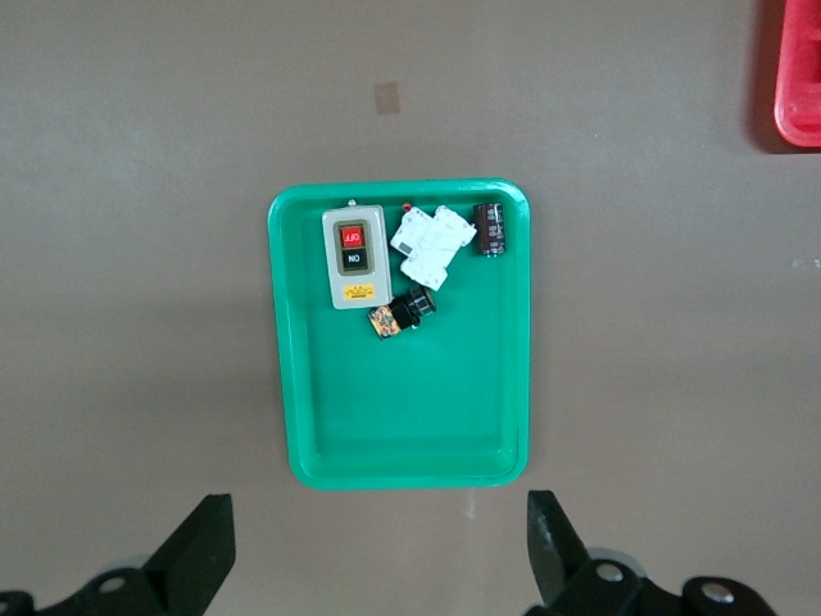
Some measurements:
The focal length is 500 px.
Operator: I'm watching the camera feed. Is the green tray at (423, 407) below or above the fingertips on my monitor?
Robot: Above.
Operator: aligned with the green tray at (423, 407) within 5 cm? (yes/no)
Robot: No.
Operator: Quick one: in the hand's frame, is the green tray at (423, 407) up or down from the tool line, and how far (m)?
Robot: down 0.079
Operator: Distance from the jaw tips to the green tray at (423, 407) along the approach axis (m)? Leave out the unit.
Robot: 0.394
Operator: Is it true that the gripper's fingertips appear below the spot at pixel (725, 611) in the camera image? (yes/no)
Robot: No.
